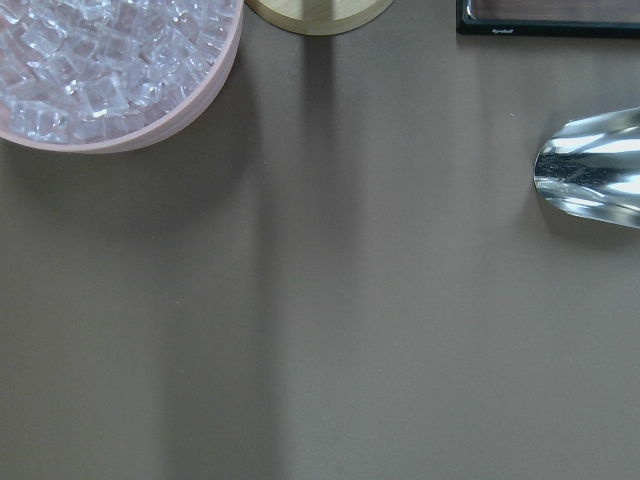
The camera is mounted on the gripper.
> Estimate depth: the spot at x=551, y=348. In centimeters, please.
35.5 centimeters
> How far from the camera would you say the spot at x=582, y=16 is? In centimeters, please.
36.3 centimeters
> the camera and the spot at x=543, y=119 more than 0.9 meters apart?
no
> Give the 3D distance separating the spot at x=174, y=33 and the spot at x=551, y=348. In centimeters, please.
35.7 centimeters
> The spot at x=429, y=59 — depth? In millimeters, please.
368 millimeters
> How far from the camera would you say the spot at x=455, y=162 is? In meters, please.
0.363 meters
